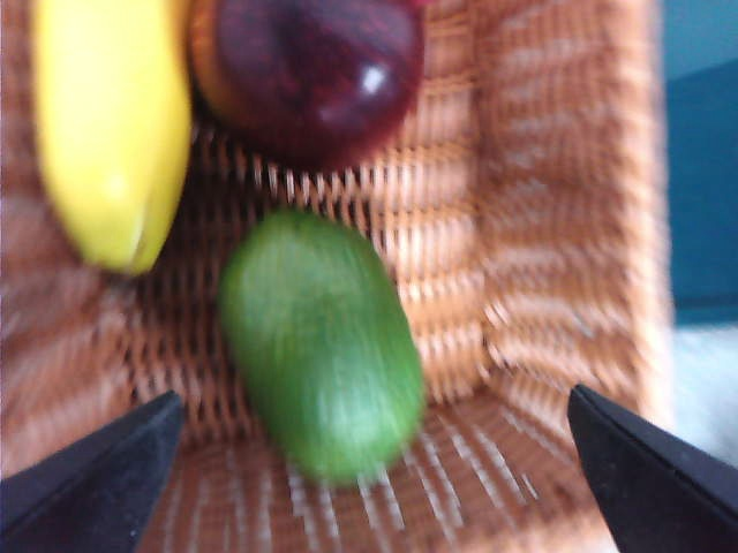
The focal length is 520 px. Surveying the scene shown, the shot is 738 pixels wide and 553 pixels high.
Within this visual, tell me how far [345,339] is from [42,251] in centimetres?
8.9

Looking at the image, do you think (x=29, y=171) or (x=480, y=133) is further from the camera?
(x=480, y=133)

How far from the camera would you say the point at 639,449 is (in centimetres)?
9.3

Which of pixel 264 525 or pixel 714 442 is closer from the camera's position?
pixel 264 525

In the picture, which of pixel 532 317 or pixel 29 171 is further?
pixel 532 317

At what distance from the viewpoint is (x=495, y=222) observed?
193 mm

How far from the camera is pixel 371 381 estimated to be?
0.476 feet

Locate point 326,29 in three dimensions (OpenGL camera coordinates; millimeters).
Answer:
(-12, 60, -126)

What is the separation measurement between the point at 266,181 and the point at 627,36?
12.2 centimetres

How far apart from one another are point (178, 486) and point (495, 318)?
0.12m

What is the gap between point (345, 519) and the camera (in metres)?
0.16

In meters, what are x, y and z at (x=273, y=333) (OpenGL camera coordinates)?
(-0.028, -0.015, -0.141)

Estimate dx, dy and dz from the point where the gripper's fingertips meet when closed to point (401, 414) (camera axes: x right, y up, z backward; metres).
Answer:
(0.006, -0.010, -0.027)

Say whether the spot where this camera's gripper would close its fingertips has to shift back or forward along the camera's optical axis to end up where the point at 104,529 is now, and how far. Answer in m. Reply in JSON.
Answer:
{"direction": "back", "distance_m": 0.029}

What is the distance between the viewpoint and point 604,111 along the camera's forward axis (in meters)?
0.15

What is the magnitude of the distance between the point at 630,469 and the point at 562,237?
90mm

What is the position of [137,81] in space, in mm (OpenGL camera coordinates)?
(-63, 52, -138)

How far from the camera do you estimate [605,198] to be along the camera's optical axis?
15.8 centimetres

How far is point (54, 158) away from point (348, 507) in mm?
127

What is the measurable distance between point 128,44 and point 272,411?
105mm

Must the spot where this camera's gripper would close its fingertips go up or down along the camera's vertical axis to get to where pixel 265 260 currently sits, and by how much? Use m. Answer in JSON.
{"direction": "up", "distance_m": 0.034}

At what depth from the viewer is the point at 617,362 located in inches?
6.37

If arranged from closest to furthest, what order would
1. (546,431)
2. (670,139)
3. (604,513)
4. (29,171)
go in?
1. (604,513)
2. (29,171)
3. (546,431)
4. (670,139)

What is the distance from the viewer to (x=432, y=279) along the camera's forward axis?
201mm

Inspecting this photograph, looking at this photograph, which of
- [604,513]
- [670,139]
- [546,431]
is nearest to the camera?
[604,513]

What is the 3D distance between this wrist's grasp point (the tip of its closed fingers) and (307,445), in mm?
35

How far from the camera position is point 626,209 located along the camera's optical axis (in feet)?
0.51
